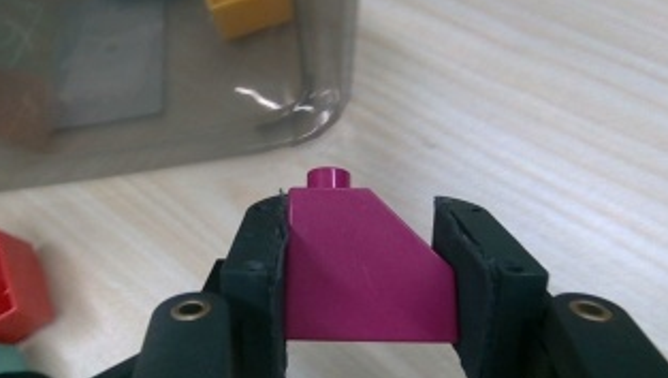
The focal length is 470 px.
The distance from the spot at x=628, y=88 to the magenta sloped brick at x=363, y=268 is 6.0 inches.
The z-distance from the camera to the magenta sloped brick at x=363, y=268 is 3.5 inches.
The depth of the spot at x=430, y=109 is 7.2 inches.
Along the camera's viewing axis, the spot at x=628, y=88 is 7.2 inches out.
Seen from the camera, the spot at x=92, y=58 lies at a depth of 8.0 inches.
